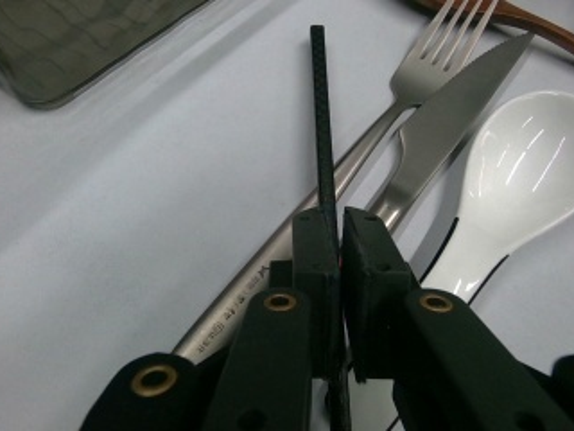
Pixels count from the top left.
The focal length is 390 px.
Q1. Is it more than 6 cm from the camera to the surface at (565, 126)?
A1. Yes.

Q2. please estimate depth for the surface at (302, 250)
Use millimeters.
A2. 86 mm.

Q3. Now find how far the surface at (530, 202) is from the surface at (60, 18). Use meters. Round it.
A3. 0.17 m.

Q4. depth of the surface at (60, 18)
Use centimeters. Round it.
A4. 13 cm.

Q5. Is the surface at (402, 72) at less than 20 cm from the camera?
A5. Yes.

